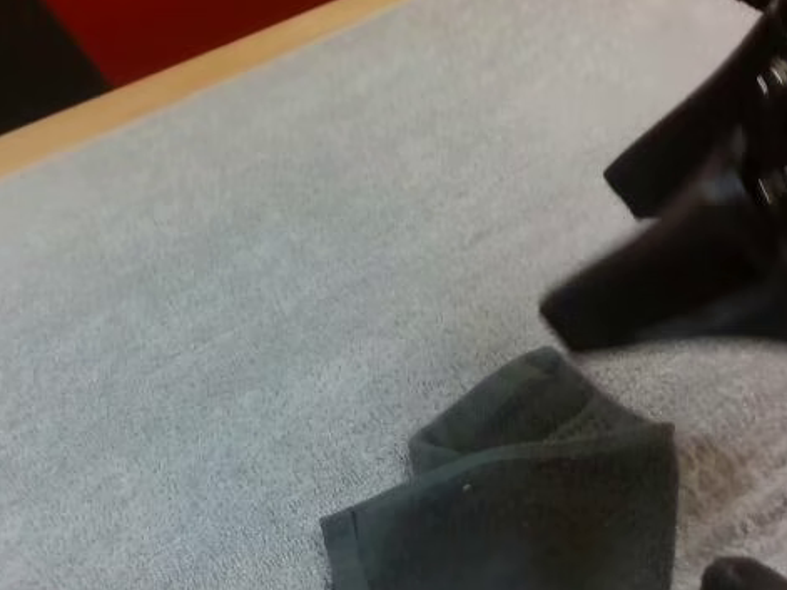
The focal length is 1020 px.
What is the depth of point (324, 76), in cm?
66.4
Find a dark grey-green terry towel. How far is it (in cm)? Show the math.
Location: (502, 580)
Edge pixels: (331, 571), (670, 571)
Size in the image = 670 - 331 = 339 px
Actual size ~ 14.4 cm
Depth = focal length * actual size / size in the image = 1020 * 14.4 / 339 = 43.3 cm
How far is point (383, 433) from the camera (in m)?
0.486
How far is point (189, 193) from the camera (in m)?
0.596
